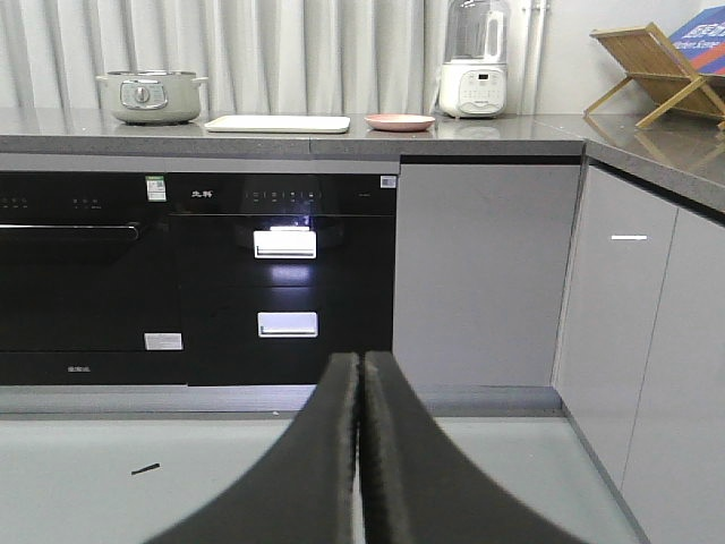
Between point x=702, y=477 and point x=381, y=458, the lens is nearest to point x=381, y=458.
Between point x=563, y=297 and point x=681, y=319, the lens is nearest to point x=681, y=319.
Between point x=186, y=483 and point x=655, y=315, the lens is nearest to point x=655, y=315.
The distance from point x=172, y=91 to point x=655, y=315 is one hundred twenty-nine centimetres.
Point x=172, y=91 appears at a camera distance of one hundred fifty-three centimetres.
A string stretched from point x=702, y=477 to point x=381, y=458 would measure one hundred seven centimetres.
